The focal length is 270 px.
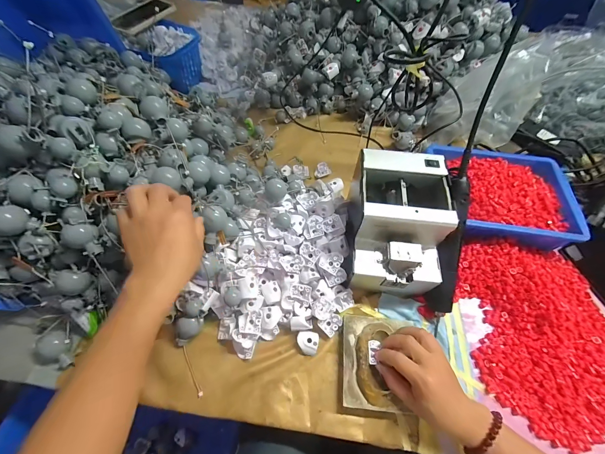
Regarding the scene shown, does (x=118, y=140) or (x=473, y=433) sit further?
(x=118, y=140)

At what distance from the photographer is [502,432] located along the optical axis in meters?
0.295

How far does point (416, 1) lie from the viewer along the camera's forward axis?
599mm

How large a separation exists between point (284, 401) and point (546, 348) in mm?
385

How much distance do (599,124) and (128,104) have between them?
97.4 centimetres

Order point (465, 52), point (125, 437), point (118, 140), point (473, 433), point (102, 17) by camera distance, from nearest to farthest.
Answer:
point (125, 437)
point (473, 433)
point (118, 140)
point (102, 17)
point (465, 52)

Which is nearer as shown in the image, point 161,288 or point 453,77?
point 161,288

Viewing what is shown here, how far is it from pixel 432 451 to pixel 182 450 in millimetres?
576

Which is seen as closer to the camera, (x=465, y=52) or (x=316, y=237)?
(x=316, y=237)

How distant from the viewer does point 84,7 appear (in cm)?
52.6

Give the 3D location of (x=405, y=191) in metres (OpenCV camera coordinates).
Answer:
(0.148, -0.051, 0.383)

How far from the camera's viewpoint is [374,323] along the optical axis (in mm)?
391

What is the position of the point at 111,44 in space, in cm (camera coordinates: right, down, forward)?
(-41.1, -39.3, 57.1)

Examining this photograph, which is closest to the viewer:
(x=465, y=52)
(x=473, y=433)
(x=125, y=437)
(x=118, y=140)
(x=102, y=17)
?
(x=125, y=437)

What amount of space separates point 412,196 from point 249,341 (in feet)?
1.075

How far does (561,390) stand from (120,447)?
0.534 m

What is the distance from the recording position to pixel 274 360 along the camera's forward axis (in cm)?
38.5

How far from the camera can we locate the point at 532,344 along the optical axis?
39.3 cm

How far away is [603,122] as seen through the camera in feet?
1.980

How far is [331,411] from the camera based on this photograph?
360 millimetres

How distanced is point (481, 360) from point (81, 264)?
0.579 meters

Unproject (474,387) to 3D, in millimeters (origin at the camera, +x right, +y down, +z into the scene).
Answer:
(244, 228, 377)

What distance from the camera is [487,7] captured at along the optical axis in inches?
23.85
